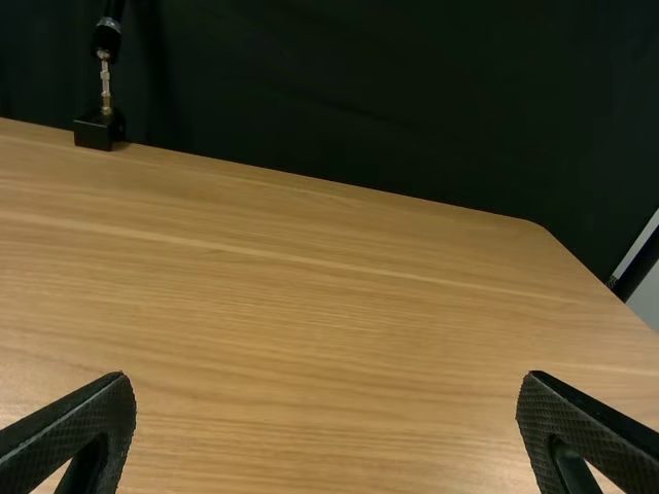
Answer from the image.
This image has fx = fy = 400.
How much extra distance from the camera does point (569, 139) have compared with point (215, 462)? Give it in m.
roughly 0.445 meters

Looking at this photo, what's the depth of point (315, 135)? Give it in m.
roughly 0.674 meters

Give the depth of point (37, 238) relative to the camera. Give it in m.
roughly 0.355 meters

Which is farther from the spot the photo was taken from, point (227, 245) or point (98, 349)?
point (227, 245)

Work out how far point (168, 307) is from the camera's viewpoint. Give it in m.
roughly 0.321 meters

